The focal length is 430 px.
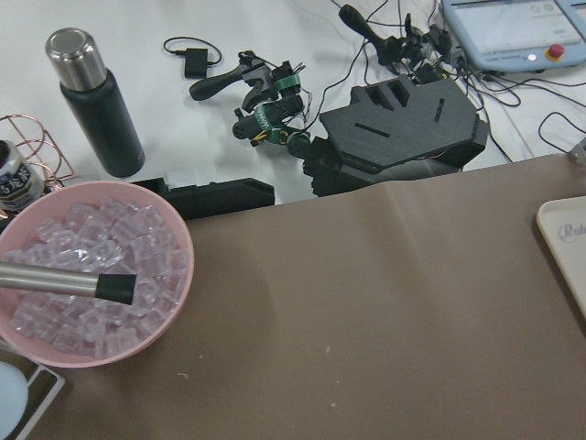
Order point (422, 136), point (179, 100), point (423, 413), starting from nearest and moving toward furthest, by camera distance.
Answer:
point (423, 413)
point (422, 136)
point (179, 100)

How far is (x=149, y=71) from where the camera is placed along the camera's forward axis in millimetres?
809

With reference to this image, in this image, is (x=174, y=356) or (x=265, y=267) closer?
(x=174, y=356)

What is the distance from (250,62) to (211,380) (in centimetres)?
50.9

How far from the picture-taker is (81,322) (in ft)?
1.455

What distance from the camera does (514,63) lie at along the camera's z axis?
86.6 cm

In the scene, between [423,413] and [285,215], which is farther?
[285,215]

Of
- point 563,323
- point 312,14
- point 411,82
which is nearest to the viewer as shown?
point 563,323

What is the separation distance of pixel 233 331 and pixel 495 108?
0.685 meters

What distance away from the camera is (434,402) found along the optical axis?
1.588 feet

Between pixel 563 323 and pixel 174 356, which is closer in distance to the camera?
pixel 174 356

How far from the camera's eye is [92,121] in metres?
0.589

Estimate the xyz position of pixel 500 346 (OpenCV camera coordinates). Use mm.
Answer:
(253, 152, 520)

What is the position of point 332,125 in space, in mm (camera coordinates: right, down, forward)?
(58, -144, 629)

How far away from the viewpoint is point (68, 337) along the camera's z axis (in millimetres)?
439

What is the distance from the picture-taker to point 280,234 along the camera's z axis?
56.3 centimetres

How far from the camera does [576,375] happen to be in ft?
1.678

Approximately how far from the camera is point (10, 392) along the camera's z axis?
1.185ft

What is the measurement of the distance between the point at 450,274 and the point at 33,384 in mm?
504

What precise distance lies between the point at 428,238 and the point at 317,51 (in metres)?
0.495

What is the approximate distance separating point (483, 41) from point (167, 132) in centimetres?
67.3

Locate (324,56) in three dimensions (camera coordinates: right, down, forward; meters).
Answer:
(0.064, -0.339, 0.870)

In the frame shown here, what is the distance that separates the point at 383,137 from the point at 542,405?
15.59 inches
